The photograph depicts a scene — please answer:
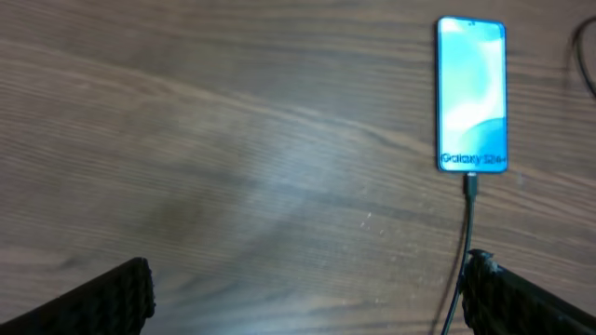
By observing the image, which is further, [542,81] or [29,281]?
[542,81]

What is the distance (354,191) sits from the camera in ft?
0.94

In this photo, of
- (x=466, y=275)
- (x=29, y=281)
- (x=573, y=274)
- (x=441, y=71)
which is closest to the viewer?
(x=466, y=275)

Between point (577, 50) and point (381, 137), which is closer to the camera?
point (381, 137)

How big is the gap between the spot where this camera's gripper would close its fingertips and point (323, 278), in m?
0.20

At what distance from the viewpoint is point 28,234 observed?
0.791ft

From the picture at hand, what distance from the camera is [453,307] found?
0.949 feet

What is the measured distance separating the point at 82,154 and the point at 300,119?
187mm

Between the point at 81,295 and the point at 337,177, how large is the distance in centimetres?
23.5

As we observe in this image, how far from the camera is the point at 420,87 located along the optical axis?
302 mm

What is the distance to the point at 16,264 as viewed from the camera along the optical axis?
23.9cm

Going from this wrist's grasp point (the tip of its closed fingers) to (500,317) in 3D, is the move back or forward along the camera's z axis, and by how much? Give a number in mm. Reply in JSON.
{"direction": "back", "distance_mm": 18}

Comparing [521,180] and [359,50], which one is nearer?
[359,50]

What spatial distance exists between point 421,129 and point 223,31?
0.691 ft

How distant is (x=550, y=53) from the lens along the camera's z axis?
0.33 meters

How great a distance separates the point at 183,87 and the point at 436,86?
24.3 centimetres

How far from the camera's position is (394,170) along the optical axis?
0.29m

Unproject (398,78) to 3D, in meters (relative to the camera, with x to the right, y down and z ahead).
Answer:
(0.098, -0.089, 0.298)

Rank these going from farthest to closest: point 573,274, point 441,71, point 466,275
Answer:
point 573,274, point 441,71, point 466,275

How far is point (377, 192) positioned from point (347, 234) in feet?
0.16

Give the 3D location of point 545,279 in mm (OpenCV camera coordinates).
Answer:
(259, 117, 314)

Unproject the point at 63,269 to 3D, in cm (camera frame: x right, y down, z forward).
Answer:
(-19.1, 8.2, 24.4)

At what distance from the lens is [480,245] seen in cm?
30.4

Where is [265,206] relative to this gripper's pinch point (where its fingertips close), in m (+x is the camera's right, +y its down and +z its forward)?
(-0.028, 0.000, 0.177)

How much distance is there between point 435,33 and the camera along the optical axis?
30.7cm

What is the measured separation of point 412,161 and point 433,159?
0.02 metres

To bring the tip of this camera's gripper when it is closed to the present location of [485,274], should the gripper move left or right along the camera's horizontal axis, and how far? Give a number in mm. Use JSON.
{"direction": "right", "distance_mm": 54}
